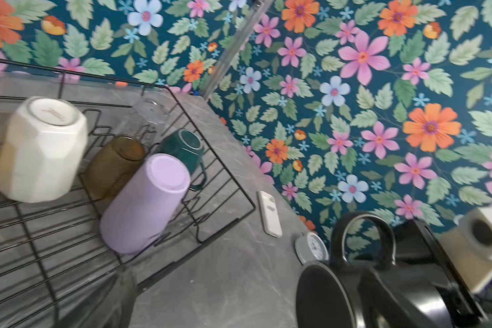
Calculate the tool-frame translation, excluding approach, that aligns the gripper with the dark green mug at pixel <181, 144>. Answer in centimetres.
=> Left by 10.6 cm and down by 7.1 cm
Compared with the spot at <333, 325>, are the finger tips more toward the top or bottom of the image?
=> Top
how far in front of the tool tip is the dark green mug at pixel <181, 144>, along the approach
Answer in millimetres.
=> 278 mm
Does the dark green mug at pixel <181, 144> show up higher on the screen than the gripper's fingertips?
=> Yes
